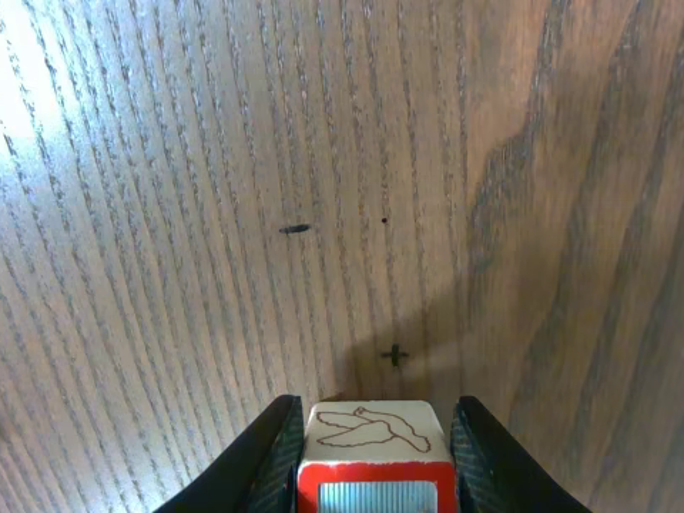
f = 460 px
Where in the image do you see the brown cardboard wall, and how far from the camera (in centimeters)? brown cardboard wall not found
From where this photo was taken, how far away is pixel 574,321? 10.6 cm
